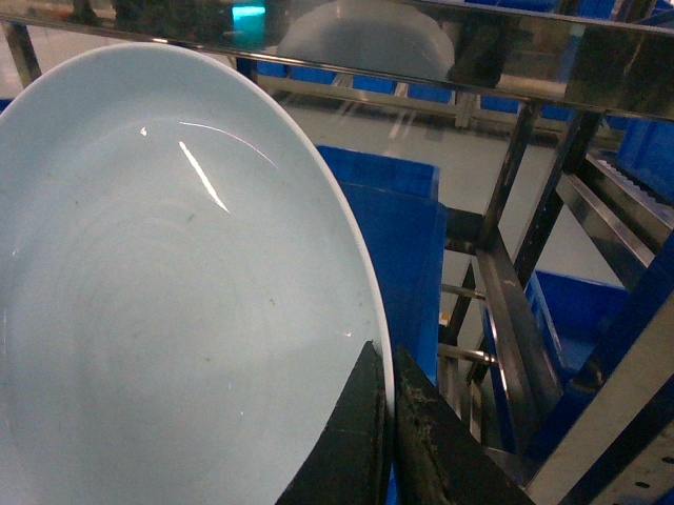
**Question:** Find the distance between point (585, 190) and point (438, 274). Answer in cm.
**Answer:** around 55.1 cm

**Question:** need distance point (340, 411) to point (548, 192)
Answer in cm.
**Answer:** around 100.2 cm

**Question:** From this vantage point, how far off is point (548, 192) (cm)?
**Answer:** around 94.3 cm

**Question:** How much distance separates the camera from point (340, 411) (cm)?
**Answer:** around 7.4 cm

